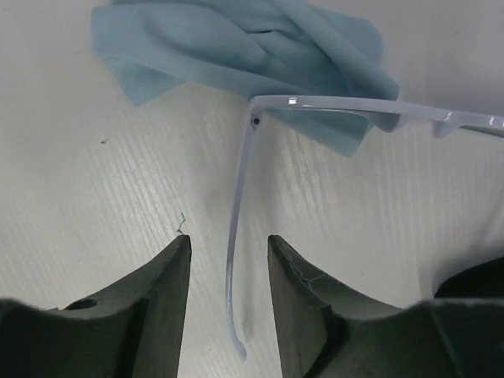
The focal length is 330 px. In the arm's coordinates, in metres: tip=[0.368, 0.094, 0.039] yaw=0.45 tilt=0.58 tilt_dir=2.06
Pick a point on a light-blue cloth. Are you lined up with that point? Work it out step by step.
Light-blue cloth: pixel (249, 48)
Going straight down, the gripper lands at: (230, 219)
Error right in the image ≈ 0.008 m
Error up in the image ≈ 0.082 m
Image right, in the arm's axes = (cos(yaw), sin(yaw)) = (cos(0.45), sin(0.45)) = (0.900, 0.435)
Image up, in the arm's axes = (-sin(yaw), cos(yaw)) = (-0.435, 0.900)
Move = error right × image right + error up × image up = 0.008 × (0.900, 0.435) + 0.082 × (-0.435, 0.900) = (-0.028, 0.077) m
Target = tip + move = (0.368, 0.094) + (-0.028, 0.077) = (0.340, 0.171) m
Length of the move = √((-0.028)² + 0.077²) = 0.082 m
Lined up (within 0.02 m)? 0.082 ≥ 0.02, so no
